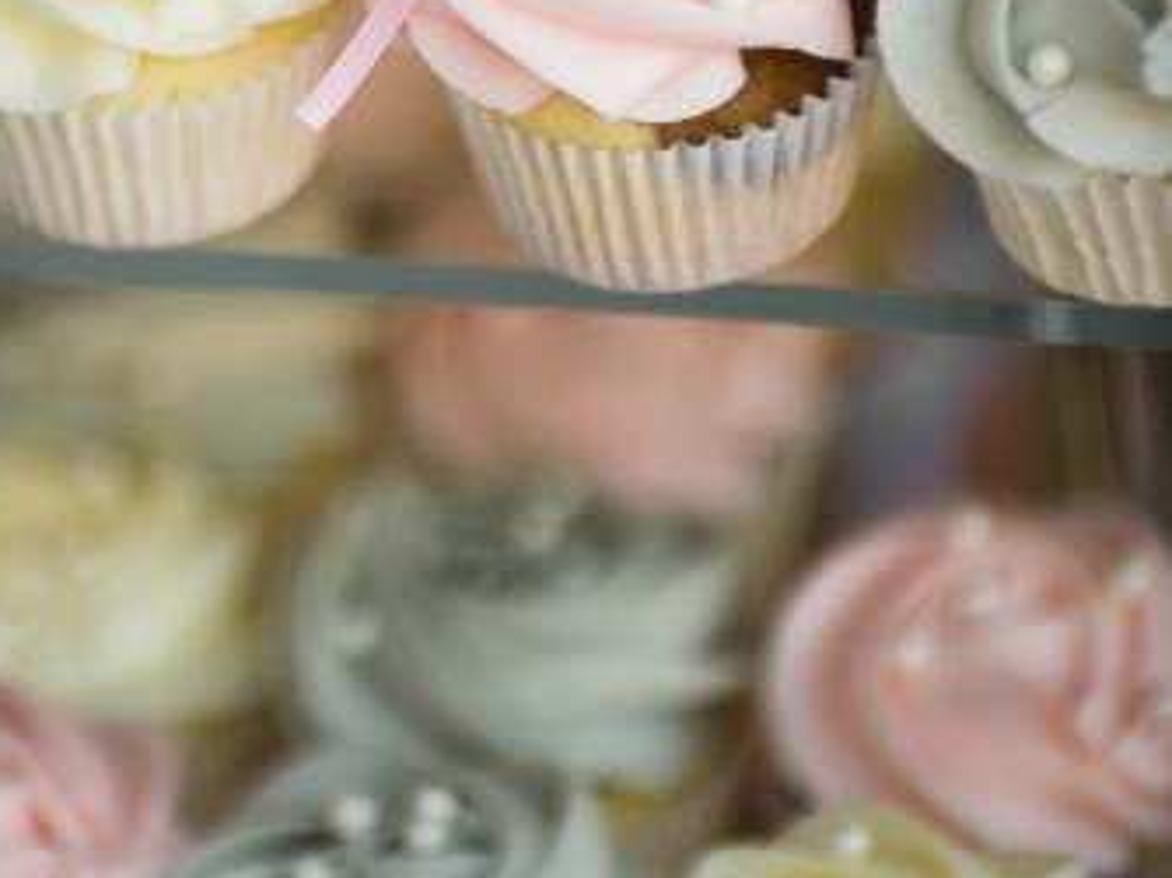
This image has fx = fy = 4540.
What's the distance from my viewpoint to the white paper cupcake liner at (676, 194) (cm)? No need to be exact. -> Approximately 59 centimetres.
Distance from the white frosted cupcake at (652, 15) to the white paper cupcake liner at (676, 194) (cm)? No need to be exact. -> Approximately 3 centimetres.
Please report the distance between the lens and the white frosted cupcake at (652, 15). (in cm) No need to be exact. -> Approximately 57 centimetres.
